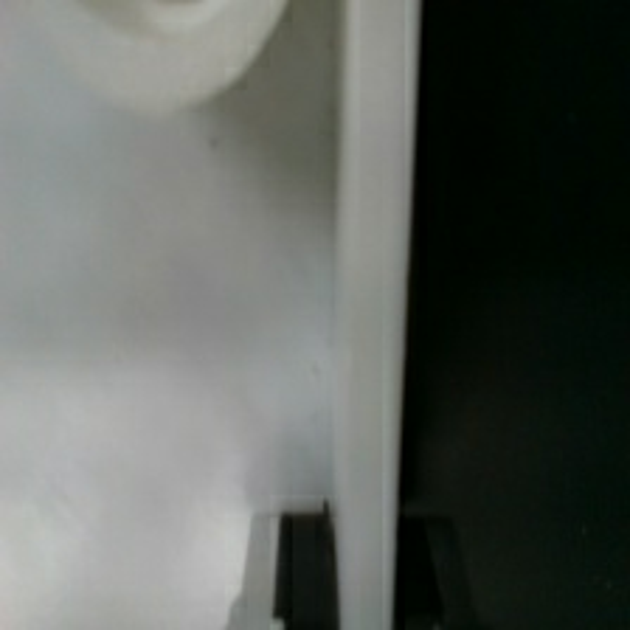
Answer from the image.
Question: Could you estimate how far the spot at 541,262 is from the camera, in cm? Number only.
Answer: 10

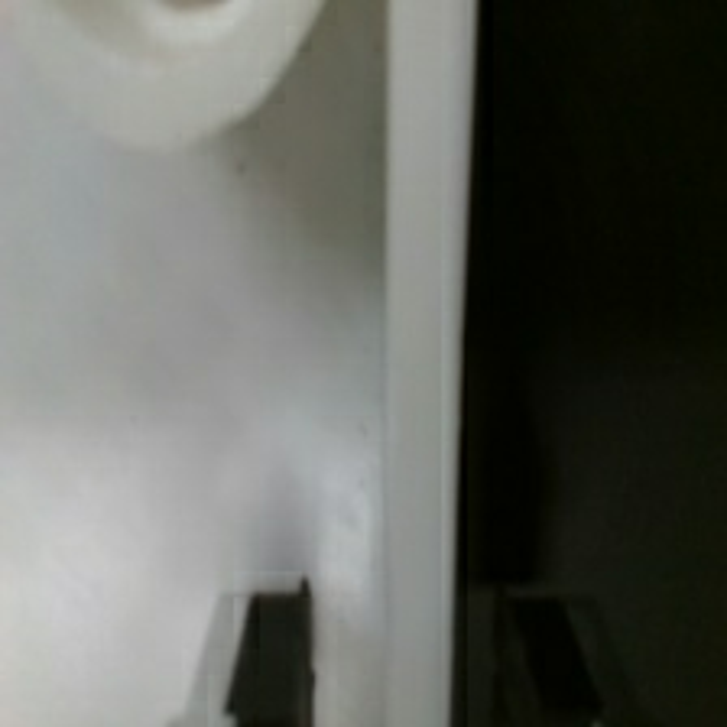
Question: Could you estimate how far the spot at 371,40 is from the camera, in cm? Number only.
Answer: 7

